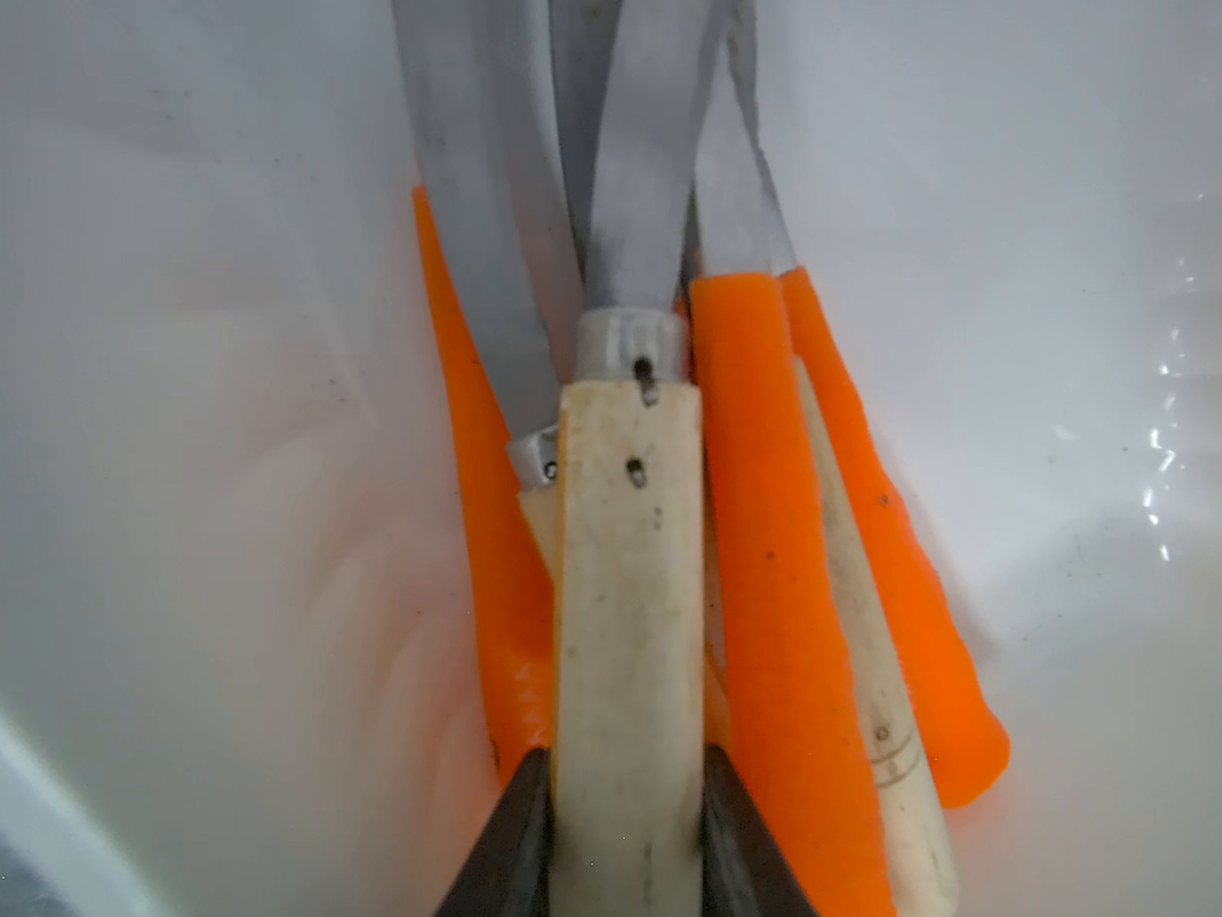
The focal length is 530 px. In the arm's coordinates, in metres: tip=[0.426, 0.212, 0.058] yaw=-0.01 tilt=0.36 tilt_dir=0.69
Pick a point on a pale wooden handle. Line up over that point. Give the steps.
Pale wooden handle: pixel (919, 851)
Where the gripper would land: (627, 776)
Gap right in the image ~ 0.066 m
Gap up in the image ~ -0.030 m
Image right, in the arm's axes = (cos(yaw), sin(yaw)) = (cos(-0.01), sin(-0.01)) = (1.000, -0.010)
Image up, in the arm's axes = (-sin(yaw), cos(yaw)) = (0.010, 1.000)
Move = gap right * image right + gap up * image up = 0.066 * (1.000, -0.010) + (-0.030) * (0.010, 1.000) = (0.066, -0.031) m
Target = tip + move = (0.426, 0.212) + (0.066, -0.031) = (0.492, 0.181) m
Length of the move = sqrt(0.066**2 + (-0.031)**2) = 0.073 m
Already lined up (within 0.02 m)? 0.073 >= 0.02, so no
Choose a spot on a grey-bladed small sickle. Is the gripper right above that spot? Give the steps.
Grey-bladed small sickle: pixel (440, 113)
Where the gripper would land: (627, 776)
Gap right in the image ~ -0.025 m
Gap up in the image ~ 0.103 m
Image right, in the arm's axes = (cos(yaw), sin(yaw)) = (cos(-0.01), sin(-0.01)) = (1.000, -0.010)
Image up, in the arm's axes = (-sin(yaw), cos(yaw)) = (0.010, 1.000)
Move = gap right * image right + gap up * image up = -0.025 * (1.000, -0.010) + 0.103 * (0.010, 1.000) = (-0.024, 0.103) m
Target = tip + move = (0.426, 0.212) + (-0.024, 0.103) = (0.402, 0.315) m
Length of the move = sqrt((-0.024)**2 + 0.103**2) = 0.106 m
Lined up (within 0.02 m)? 0.106 >= 0.02, so no
